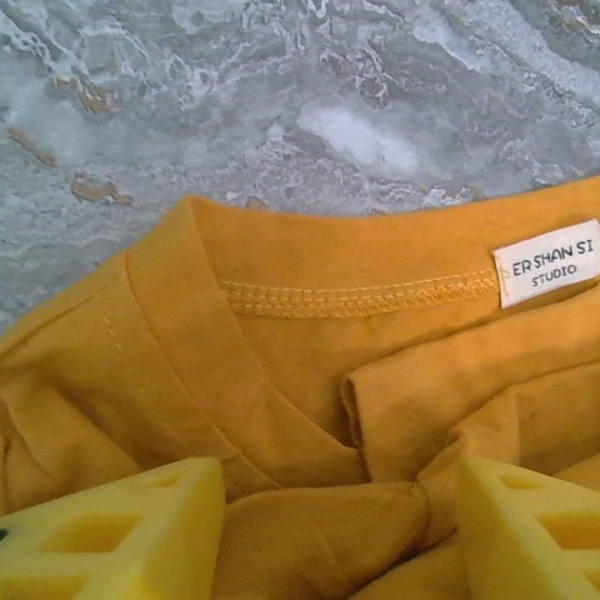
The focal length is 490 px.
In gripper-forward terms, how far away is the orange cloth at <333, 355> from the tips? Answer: The forward distance from the fingertips along the approach axis to the orange cloth at <333, 355> is 2.9 cm.
